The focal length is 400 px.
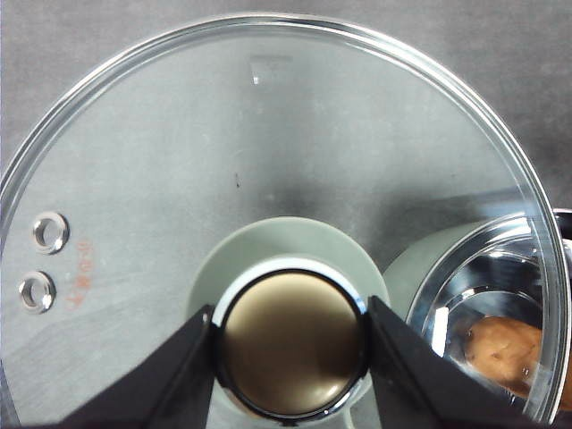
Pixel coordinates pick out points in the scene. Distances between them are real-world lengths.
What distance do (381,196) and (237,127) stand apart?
174mm

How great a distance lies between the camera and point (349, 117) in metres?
0.450

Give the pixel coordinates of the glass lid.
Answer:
(180, 179)

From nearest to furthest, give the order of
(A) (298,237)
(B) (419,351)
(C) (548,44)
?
(B) (419,351) → (A) (298,237) → (C) (548,44)

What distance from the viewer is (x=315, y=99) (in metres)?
0.453

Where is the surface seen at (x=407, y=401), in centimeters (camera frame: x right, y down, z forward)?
(2.4, 4.0, 8.8)

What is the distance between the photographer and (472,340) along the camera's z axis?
33.2 centimetres

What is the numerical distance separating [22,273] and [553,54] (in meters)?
0.629

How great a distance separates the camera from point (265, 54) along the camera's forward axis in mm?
465

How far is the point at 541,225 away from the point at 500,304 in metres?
0.172

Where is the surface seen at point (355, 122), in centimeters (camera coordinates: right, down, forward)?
(6.4, -10.1, 44.9)

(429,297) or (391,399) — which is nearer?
(391,399)

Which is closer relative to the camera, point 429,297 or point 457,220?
point 429,297

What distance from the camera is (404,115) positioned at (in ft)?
1.481

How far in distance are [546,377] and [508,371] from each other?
171 mm

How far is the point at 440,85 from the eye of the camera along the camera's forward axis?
17.0 centimetres

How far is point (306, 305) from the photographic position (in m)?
0.106

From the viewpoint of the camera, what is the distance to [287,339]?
4.12 inches
